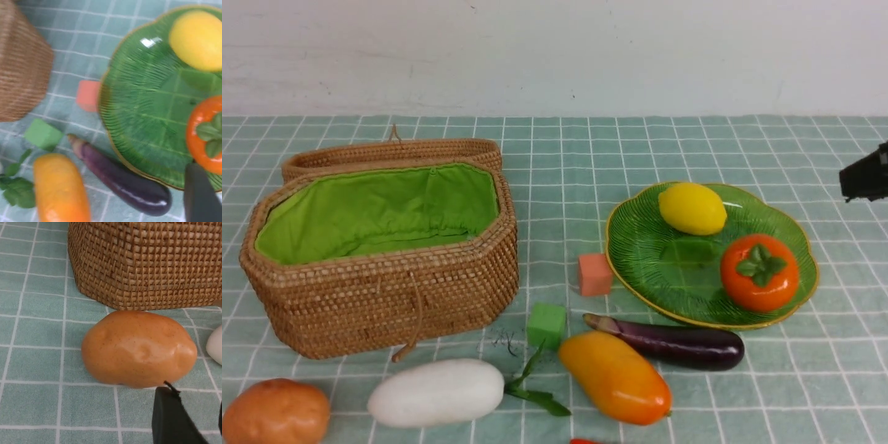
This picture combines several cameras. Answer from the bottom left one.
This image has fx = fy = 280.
(1) the potato at pixel (138,348), width
Answer in centimetres.
Solution: 6.2
(2) The potato at pixel (138,348) — how long is it? Answer in centimetres.
Solution: 9.2
